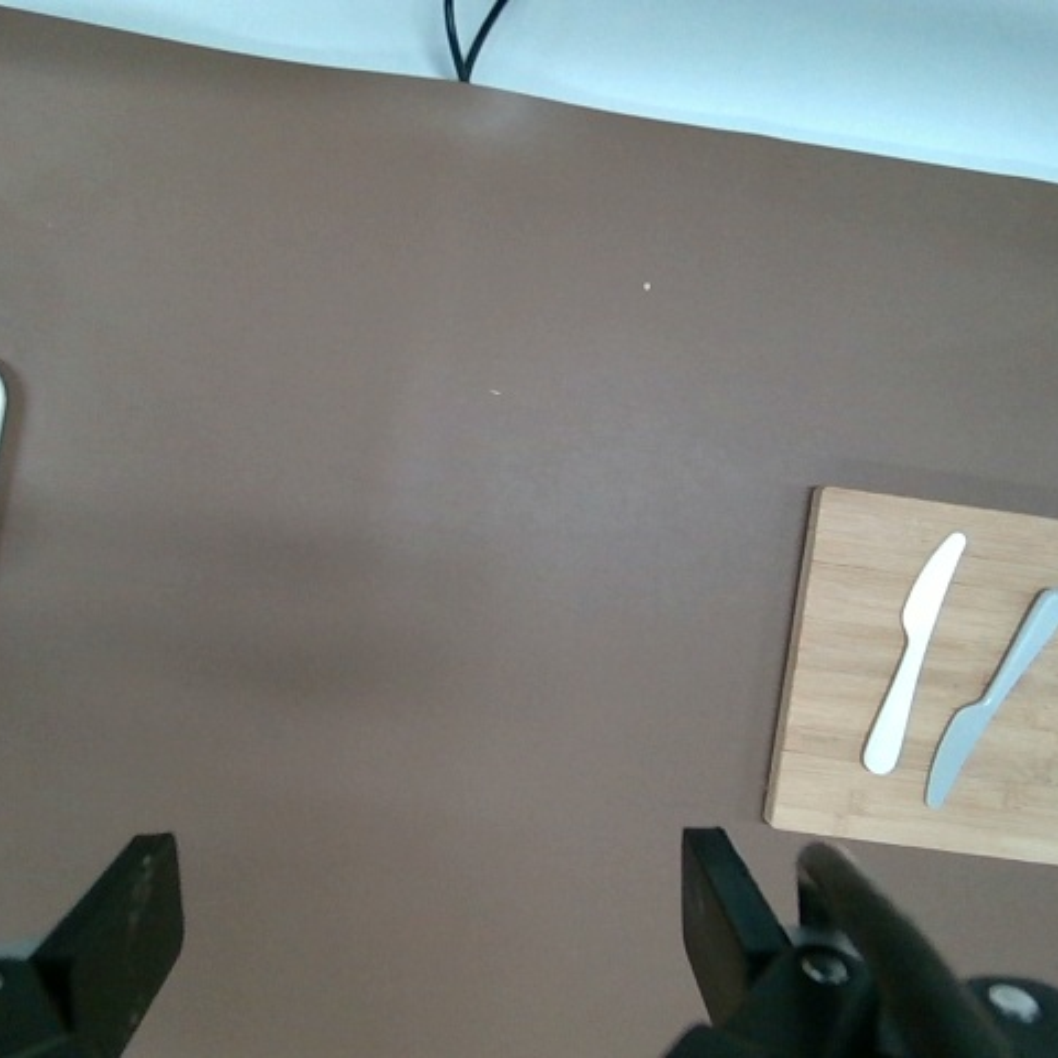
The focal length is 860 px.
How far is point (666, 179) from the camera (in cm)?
58.3
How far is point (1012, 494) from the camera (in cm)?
59.6
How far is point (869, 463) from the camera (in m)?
0.592
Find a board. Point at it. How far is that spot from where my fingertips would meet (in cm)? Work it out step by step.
Where the fingertips would meet: pixel (429, 843), depth ≈ 16.4 cm
Board: pixel (1041, 794), depth ≈ 59.2 cm
Ahead = object depth - fingertip depth = 59.2 - 16.4 = 42.8 cm
Right of the fingertips ≈ 40.0 cm
Down from the fingertips ≈ 12.4 cm
Distance = √(ahead² + right² + down²) = √(42.8² + 40.0² + 12.4²) = 59.9 cm
